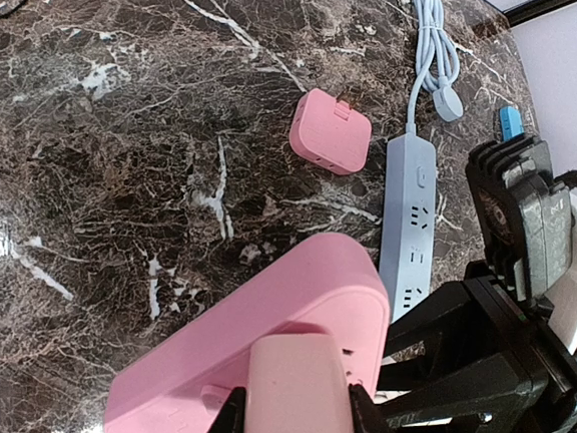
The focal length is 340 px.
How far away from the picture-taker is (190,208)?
21.9 centimetres

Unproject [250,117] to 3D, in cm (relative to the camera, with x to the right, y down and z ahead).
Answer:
(-2.8, -7.2, 24.4)

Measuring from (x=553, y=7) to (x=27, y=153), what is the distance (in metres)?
0.883

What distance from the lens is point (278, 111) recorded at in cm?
25.6

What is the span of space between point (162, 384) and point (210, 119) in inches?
6.93

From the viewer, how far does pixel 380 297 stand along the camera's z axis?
95 millimetres

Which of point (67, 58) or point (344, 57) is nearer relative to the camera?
point (67, 58)

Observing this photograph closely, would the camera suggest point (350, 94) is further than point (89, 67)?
Yes

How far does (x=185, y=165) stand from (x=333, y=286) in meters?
0.159

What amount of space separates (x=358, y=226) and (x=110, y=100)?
0.213 meters

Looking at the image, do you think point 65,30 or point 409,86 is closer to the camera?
point 65,30

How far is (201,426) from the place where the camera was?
116mm

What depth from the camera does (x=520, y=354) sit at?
10.7cm

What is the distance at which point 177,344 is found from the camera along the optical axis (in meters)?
0.118

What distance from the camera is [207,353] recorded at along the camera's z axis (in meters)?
0.105

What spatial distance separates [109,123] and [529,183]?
0.730 feet

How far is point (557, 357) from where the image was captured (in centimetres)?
10.1

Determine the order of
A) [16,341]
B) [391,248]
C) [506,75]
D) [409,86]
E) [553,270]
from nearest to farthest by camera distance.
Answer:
1. [553,270]
2. [16,341]
3. [391,248]
4. [409,86]
5. [506,75]

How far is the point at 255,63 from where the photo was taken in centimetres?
24.9

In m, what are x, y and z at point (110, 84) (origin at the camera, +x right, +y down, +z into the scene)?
(-0.118, -0.087, 0.196)

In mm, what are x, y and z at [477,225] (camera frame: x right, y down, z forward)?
(231, 10, 377)

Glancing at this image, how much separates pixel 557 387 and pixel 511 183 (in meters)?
0.086

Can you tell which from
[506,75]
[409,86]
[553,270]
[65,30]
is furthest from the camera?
[506,75]
